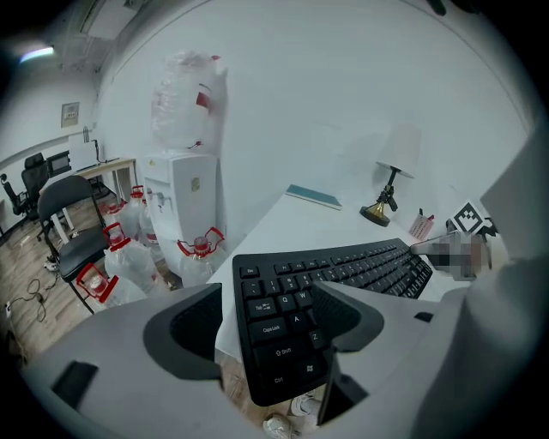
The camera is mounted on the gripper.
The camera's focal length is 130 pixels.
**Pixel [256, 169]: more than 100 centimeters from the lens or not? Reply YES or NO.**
NO.

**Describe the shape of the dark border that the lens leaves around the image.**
Rounded, with dark corners

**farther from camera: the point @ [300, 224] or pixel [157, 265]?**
Pixel [157, 265] is more distant.

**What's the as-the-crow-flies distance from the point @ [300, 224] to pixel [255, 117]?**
Somewhere around 55 centimeters.

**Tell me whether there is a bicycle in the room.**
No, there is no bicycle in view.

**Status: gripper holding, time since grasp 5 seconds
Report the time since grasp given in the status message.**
5 seconds

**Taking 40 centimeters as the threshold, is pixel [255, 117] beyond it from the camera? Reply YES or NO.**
YES.

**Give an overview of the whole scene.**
A gripper holds a black keyboard over a white desk that has a small lamp and a few other items on it. To the left, large clear plastic bottles with red tops stand around a white water dispenser. Office chairs and another desk are further back in the room.

